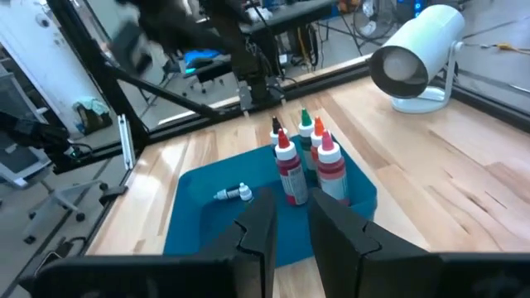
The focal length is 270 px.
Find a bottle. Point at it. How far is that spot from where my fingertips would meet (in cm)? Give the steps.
Where the fingertips would meet: at (291, 196), depth: about 10.9 cm
Bottle: at (332, 165), depth: about 33.0 cm
Forward = object depth - fingertip depth = 33.0 - 10.9 = 22.1 cm
Right of the fingertips: about 7.2 cm
Down from the fingertips: about 0.1 cm
Total distance = sqrt(forward^2 + right^2 + down^2) = sqrt(22.1^2 + 7.2^2 + 0.1^2) = 23.2 cm
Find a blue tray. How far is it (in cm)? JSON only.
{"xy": [203, 215], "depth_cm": 44.6}
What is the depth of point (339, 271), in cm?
7.2
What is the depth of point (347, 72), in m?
0.76
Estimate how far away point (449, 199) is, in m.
0.34
